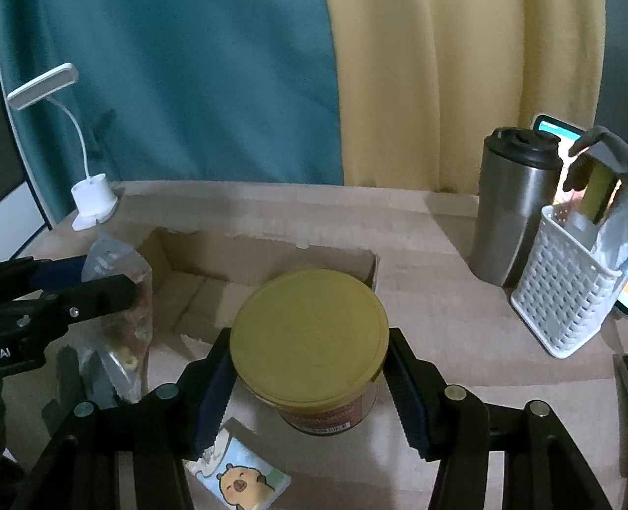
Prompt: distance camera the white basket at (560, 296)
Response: Approximately 20.4 centimetres.

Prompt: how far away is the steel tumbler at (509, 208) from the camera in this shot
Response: Approximately 24.7 centimetres.

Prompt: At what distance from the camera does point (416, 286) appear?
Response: Approximately 32.3 centimetres.

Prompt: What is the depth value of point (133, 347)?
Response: Approximately 14.6 centimetres.

